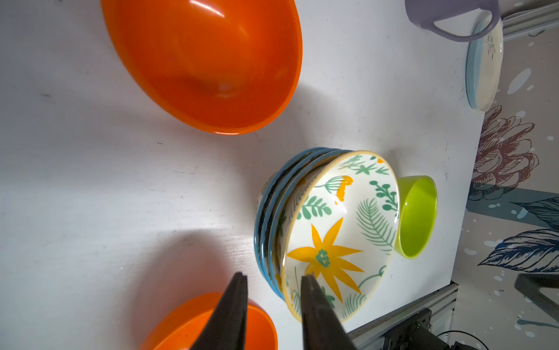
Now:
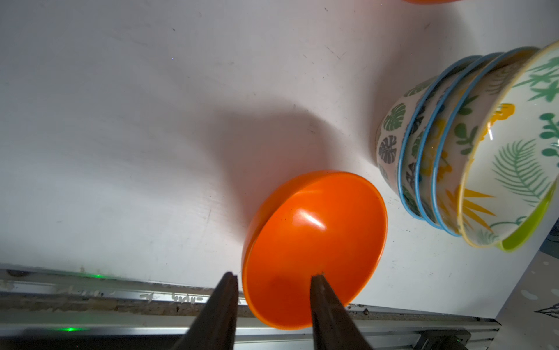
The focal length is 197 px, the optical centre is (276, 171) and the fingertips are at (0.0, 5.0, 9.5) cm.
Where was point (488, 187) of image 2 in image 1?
[357, 242]
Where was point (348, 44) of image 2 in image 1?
[197, 158]
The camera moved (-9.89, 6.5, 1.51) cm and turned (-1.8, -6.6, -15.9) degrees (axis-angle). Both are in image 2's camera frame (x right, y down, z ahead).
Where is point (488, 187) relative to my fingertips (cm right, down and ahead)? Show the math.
Match in image 1: (357, 242)
Lens distortion: small
With the camera's turn undone = (357, 242) rotated by (1.8, 6.6, 15.9) degrees = (360, 262)
Disparity in x = 360 − 488 = -128 px
Pixels from centre = 360 − 276 = 84 px
Depth = (focal length × move right − pixels from centre × move ahead) ÷ disparity = (197 × (-9.89) − 84 × 1.51) ÷ (-128) = (-1948.33 − 126.84) ÷ (-128) = -2075.17 ÷ (-128) = 16.2 cm
Right of the camera ≈ 17.6 cm
Down from the camera ≈ 1.2 cm
Offset = (right, down, depth) − fingertips = (17.6, 1.2, 16.2) − (0.0, 5.0, 9.5) = (17.6, -3.8, 6.7) cm
Between the fingers? no
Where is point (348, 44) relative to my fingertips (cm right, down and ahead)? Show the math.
Match in image 1: (197, 158)
Lens distortion: small
With the camera's turn undone = (197, 158) rotated by (1.8, 6.6, 15.9) degrees = (229, 135)
Disparity in x = 229 − 348 = -119 px
Pixels from centre = 229 − 276 = -47 px
Depth = (focal length × move right − pixels from centre × move ahead) ÷ disparity = (197 × (-9.89) − (-47) × 1.51) ÷ (-119) = (-1948.33 − (-70.97)) ÷ (-119) = -1877.36 ÷ (-119) = 15.8 cm
Right of the camera ≈ 5.8 cm
Down from the camera ≈ -9.6 cm
Offset = (right, down, depth) − fingertips = (5.8, -9.6, 15.8) − (0.0, 5.0, 9.5) = (5.8, -14.6, 6.3) cm
Between the fingers? no
